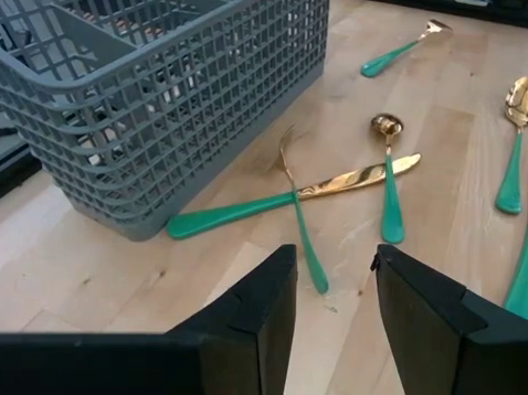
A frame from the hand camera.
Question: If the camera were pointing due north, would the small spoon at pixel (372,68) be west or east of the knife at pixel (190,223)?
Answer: East.

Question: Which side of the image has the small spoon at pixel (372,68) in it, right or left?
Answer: Right.

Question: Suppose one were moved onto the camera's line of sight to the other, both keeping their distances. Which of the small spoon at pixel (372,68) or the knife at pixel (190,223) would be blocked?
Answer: The small spoon.

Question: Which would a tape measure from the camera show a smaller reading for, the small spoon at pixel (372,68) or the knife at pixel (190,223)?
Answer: The knife.

